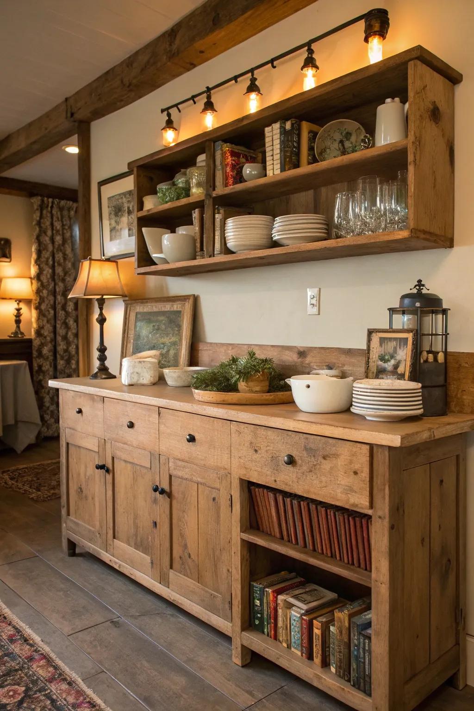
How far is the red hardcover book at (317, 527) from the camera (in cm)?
171.0
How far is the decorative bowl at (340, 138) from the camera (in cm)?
208.0
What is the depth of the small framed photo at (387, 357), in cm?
177.7
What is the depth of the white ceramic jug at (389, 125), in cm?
184.8
